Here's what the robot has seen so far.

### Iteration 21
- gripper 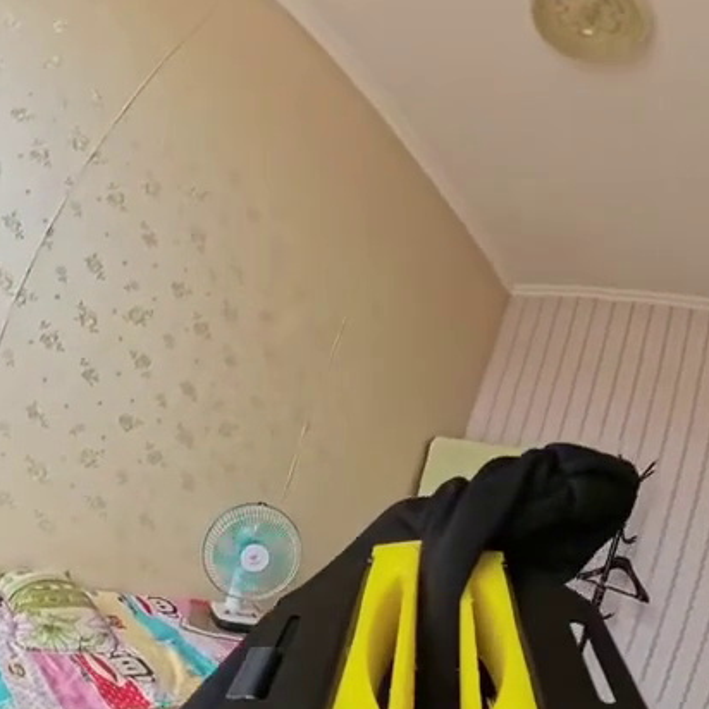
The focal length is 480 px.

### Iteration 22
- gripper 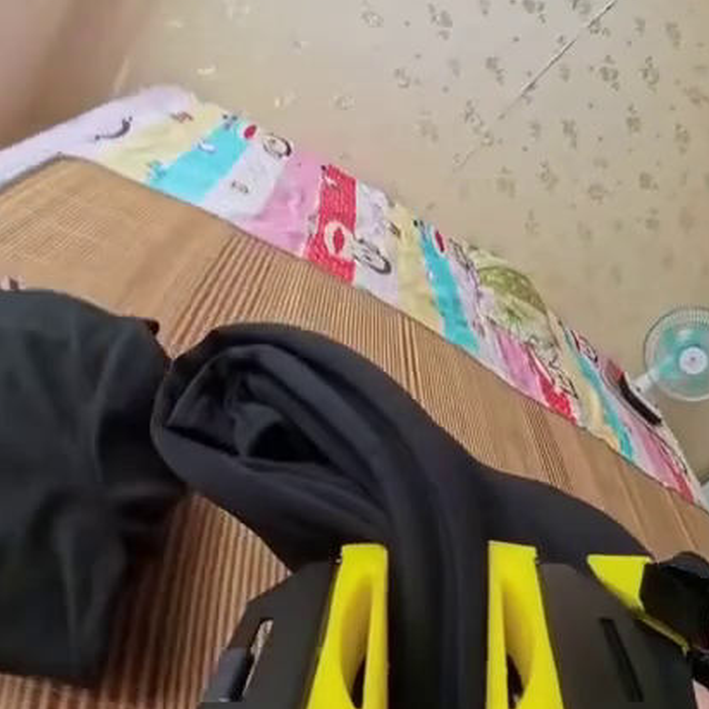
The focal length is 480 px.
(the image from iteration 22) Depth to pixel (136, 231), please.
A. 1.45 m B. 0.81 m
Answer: B
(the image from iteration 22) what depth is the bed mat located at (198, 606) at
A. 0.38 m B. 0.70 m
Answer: A
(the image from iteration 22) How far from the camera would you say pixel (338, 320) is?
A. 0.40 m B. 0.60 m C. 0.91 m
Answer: C
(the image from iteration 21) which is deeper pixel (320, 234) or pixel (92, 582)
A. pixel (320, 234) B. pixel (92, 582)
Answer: A
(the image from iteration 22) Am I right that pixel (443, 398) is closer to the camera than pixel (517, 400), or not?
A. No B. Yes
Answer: B
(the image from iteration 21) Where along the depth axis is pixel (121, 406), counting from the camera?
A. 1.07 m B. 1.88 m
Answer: B
